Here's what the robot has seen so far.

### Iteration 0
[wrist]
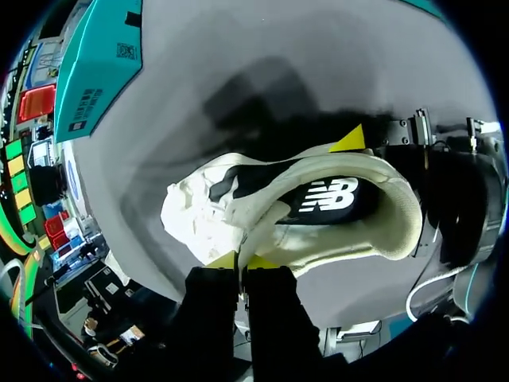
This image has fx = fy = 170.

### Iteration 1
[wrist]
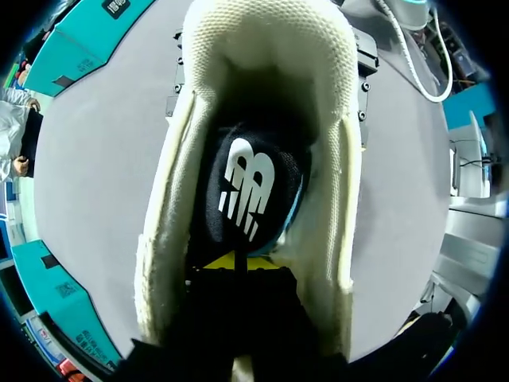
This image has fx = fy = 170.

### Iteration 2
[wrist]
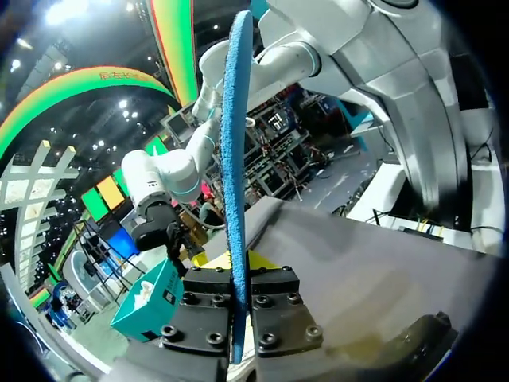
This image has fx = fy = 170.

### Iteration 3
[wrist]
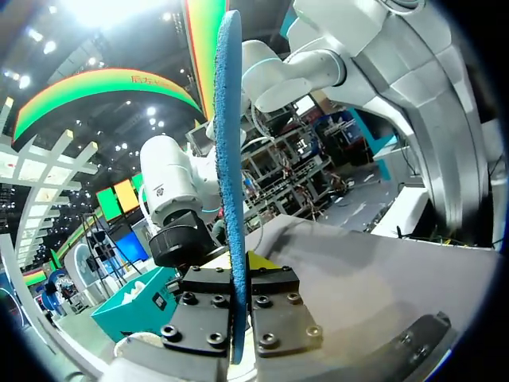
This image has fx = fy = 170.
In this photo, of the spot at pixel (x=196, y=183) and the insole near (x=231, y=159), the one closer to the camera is the insole near (x=231, y=159).
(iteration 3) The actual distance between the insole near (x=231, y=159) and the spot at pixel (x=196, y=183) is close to 11 inches.
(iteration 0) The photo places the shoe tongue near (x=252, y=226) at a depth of 4 inches.
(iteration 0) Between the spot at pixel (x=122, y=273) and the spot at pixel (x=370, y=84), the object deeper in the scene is the spot at pixel (x=122, y=273).
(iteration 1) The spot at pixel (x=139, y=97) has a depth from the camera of 5 inches.
